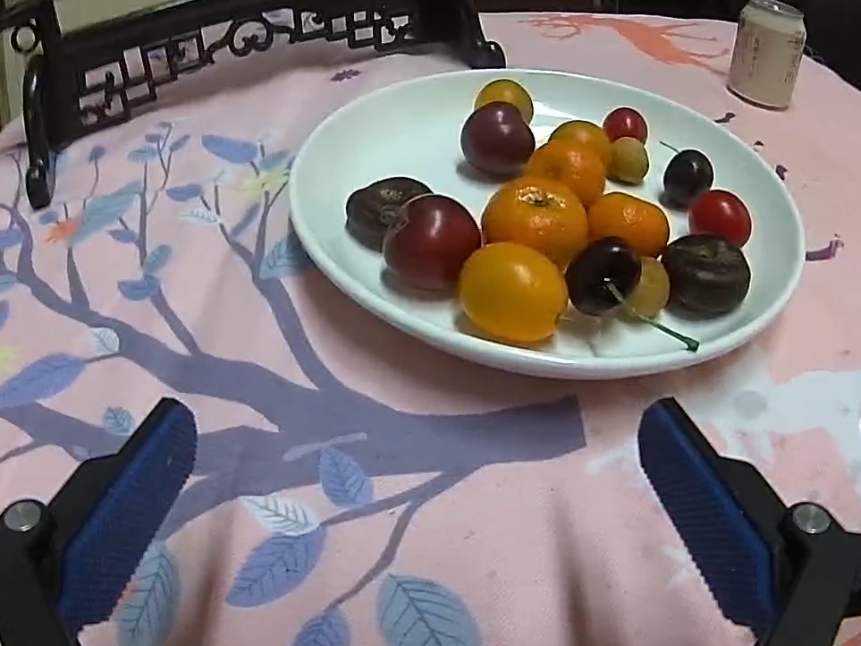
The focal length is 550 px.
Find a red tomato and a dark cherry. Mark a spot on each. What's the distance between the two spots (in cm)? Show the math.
Red tomato: at (720, 212), depth ~ 23.2 cm
Dark cherry: at (601, 276), depth ~ 18.9 cm
Difference across the image ~ 8.2 cm
Depth difference = 23.2 - 18.9 = 4.3 cm
Total distance = sqrt(difference across the image**2 + depth difference**2) = sqrt(8.2**2 + 4.3**2) = 9.3 cm
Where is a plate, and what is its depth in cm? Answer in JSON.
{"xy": [402, 127], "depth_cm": 32.7}
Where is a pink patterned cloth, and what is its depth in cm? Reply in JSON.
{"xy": [417, 583], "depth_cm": 14.3}
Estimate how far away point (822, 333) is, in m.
0.21
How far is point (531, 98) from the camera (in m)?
0.33
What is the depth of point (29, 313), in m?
0.24
